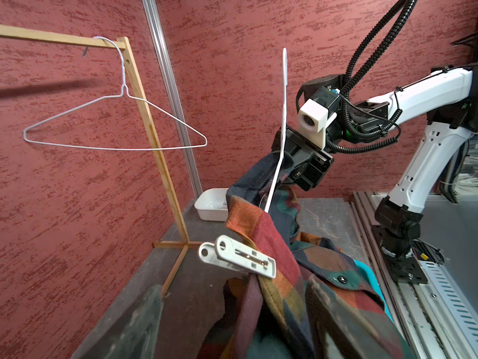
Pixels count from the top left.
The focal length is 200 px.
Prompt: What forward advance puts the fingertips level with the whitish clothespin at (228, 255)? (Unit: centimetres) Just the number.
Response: 2.3

